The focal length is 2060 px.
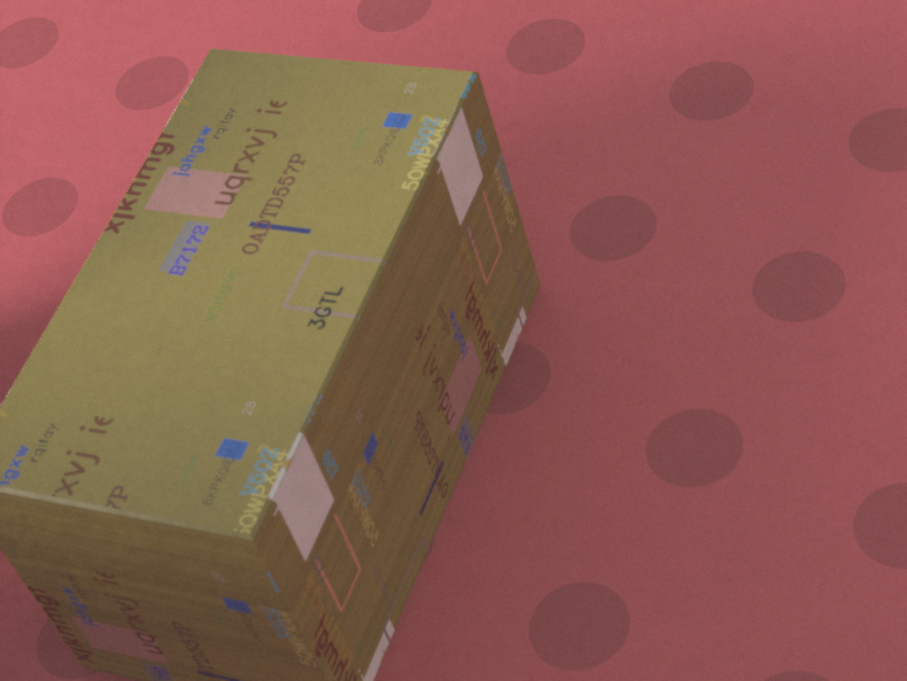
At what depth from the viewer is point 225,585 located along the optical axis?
0.403 metres

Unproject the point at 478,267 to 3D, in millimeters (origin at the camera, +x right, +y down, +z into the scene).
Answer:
(6, -17, 468)

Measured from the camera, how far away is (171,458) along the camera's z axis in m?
0.400

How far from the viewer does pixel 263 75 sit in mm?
467

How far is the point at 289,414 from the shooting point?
40.1 cm

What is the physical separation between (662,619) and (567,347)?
8.1 centimetres

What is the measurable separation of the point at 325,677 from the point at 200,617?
0.028 m

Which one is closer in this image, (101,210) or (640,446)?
(640,446)

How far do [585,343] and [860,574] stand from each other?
0.305ft

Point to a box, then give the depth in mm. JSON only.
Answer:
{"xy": [268, 374], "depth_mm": 409}

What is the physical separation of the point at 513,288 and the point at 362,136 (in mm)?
63

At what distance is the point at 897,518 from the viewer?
1.447ft

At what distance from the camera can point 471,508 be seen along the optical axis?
46.8 centimetres

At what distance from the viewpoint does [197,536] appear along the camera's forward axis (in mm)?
391

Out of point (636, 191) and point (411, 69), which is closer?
point (411, 69)

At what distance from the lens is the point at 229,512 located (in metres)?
0.389

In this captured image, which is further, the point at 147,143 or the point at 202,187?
the point at 147,143

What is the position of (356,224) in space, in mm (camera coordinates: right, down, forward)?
(-20, -24, 430)
